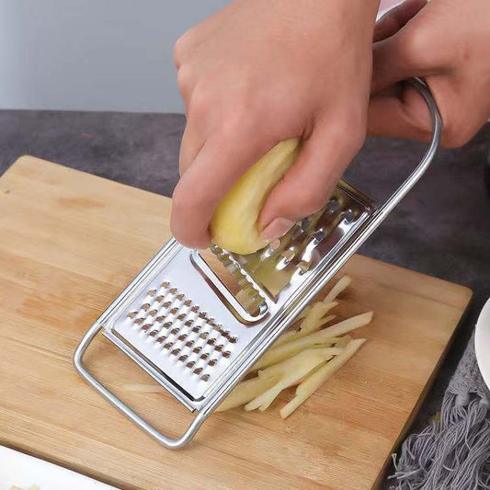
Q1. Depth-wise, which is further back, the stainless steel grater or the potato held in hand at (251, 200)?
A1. Of the stainless steel grater and the potato held in hand at (251, 200), the more remote from the camera is the stainless steel grater.

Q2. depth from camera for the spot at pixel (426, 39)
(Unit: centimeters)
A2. The distance from the camera to the spot at pixel (426, 39) is 76.0 cm.

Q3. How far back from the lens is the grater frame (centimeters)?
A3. In camera coordinates, the grater frame has a depth of 84.5 cm.

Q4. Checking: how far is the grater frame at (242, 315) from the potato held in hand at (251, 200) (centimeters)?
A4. From the grater frame at (242, 315) to the potato held in hand at (251, 200) it is 12.9 cm.

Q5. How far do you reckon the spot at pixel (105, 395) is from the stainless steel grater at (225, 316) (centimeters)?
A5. Taking depth into account, the spot at pixel (105, 395) and the stainless steel grater at (225, 316) are 8.7 cm apart.

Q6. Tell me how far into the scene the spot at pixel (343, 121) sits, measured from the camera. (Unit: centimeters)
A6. From the viewpoint of this photo, the spot at pixel (343, 121) is 71.6 cm away.

